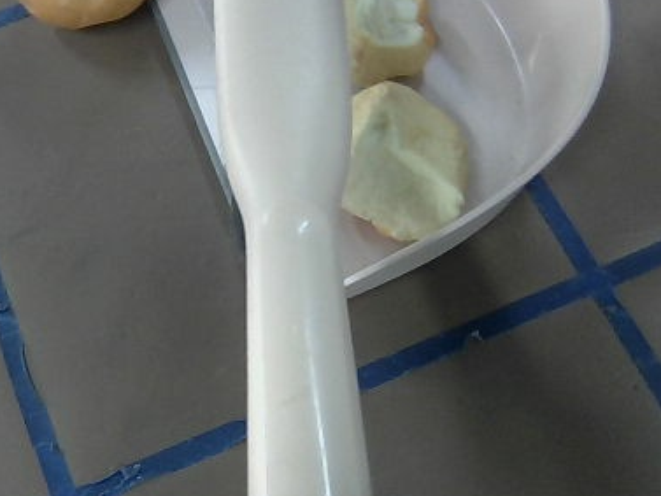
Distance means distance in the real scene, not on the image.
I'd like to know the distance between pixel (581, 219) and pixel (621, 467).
about 10.6 centimeters

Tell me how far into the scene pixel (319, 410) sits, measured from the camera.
about 15.8 centimeters

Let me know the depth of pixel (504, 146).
about 37.8 centimeters

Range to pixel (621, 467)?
about 32.6 centimeters

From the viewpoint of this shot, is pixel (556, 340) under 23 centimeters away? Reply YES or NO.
NO

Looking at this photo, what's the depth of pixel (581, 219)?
about 36.9 centimeters

